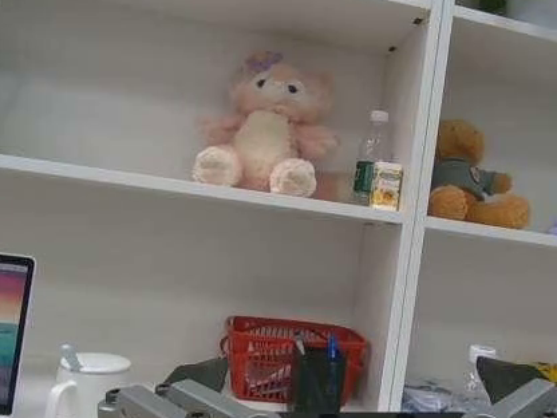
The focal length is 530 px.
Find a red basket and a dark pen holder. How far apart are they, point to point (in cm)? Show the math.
Red basket: pixel (259, 346), depth ≈ 85.8 cm
Dark pen holder: pixel (317, 377), depth ≈ 79.9 cm
Gap in the image plane ≈ 10.4 cm
Depth gap = 85.8 - 79.9 = 5.9 cm
Total distance = √(gap in the image plane² + depth gap²) = √(10.4² + 5.9²) = 12.0 cm
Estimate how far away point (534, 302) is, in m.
1.158
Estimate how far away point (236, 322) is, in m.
1.009
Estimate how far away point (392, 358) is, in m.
0.846
